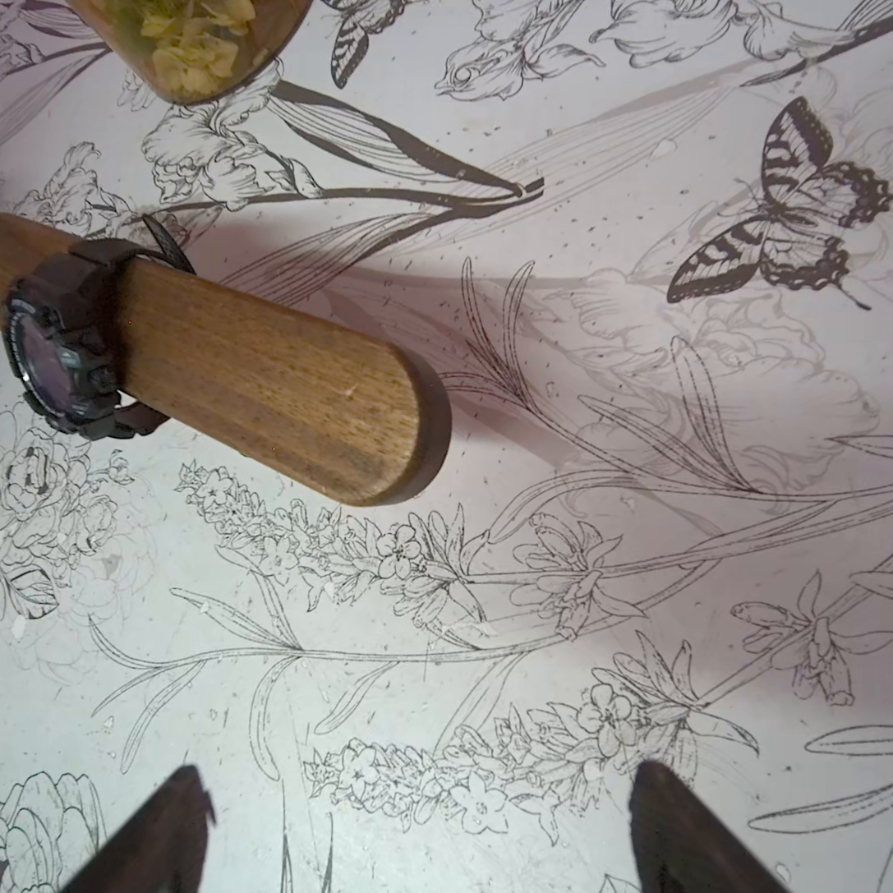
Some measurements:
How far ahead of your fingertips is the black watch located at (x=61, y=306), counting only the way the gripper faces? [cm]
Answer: 13.7 centimeters
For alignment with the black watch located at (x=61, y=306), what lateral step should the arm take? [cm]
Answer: left by 12.7 centimeters
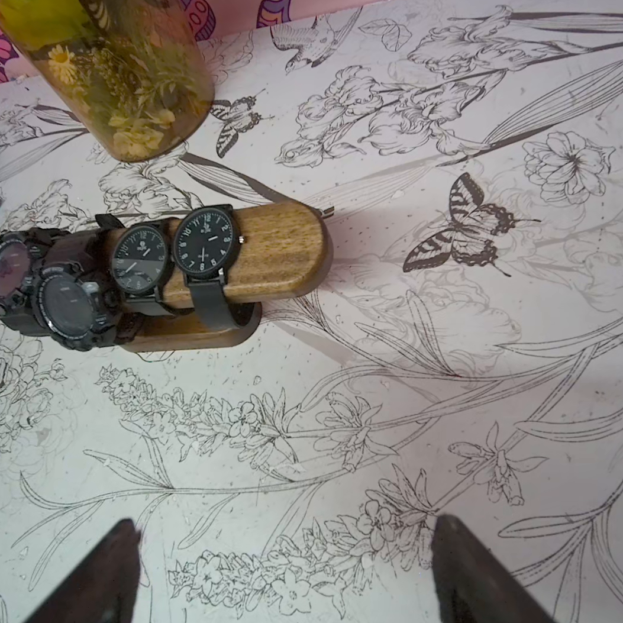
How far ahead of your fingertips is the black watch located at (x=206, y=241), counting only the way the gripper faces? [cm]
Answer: 15.7 centimeters
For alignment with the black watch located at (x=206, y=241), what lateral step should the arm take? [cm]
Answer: left by 4.6 centimeters
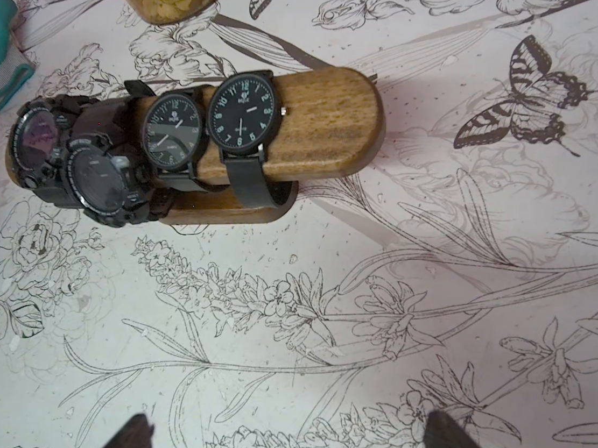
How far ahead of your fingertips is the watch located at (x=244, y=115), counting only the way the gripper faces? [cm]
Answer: 12.8 centimeters
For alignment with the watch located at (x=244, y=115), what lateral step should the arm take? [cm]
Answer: left by 2.4 centimeters
